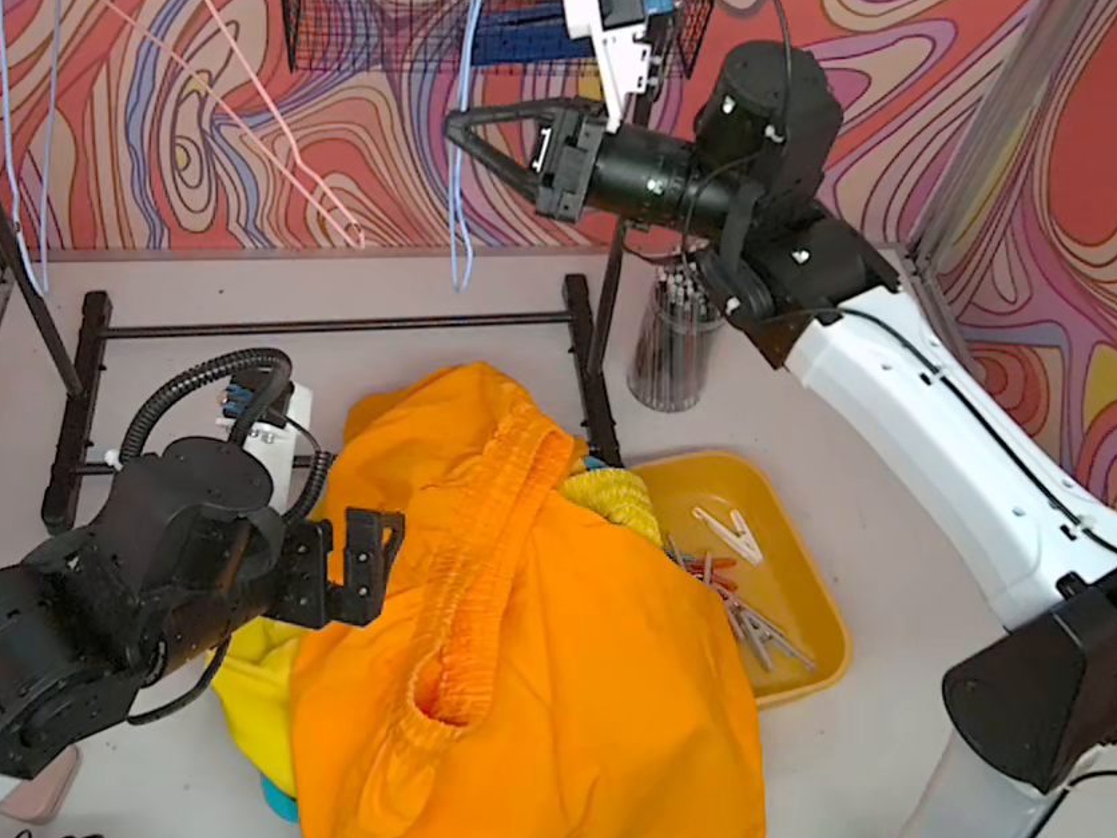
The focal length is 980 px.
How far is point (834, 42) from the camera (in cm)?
104.2
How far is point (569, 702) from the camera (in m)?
0.763
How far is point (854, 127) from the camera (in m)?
1.130
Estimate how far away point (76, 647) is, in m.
0.443
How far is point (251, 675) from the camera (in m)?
0.758
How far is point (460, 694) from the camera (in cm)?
71.8
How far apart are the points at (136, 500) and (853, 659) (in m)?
0.659
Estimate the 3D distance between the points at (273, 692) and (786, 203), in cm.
51.4
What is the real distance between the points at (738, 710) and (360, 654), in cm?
32.3
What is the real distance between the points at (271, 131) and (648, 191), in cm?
63.6
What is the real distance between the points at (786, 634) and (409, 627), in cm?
38.9
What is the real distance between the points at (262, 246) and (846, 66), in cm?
71.5
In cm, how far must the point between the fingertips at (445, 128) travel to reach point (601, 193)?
11.2
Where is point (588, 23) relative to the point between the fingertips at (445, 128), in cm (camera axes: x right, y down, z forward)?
8.4, -5.1, -5.5
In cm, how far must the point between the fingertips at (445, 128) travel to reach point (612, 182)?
11.6
